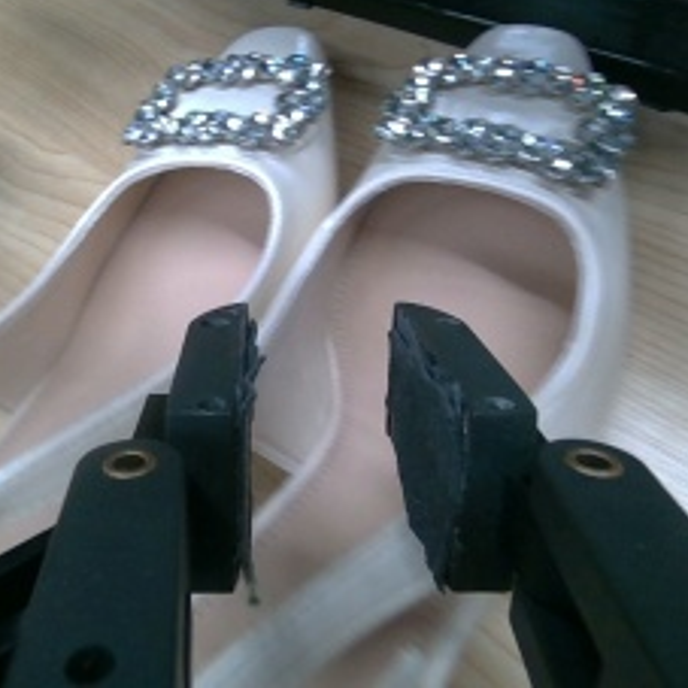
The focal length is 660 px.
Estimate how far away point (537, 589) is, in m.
0.070
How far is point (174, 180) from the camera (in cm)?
21.4
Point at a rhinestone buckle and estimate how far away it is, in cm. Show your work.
Position in the image: (580, 162)
Endpoints: (401, 88), (631, 140)
Span in the image = sqrt((631 - 401)**2 + (140 - 88)**2) = 236 px
Physical span ~ 5.6 cm
Distance = focal length * physical span / span in the image = 660 * 5.6 / 236 = 15.7 cm
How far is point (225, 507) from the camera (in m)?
0.076
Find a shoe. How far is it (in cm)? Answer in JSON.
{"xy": [477, 225], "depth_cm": 17.7}
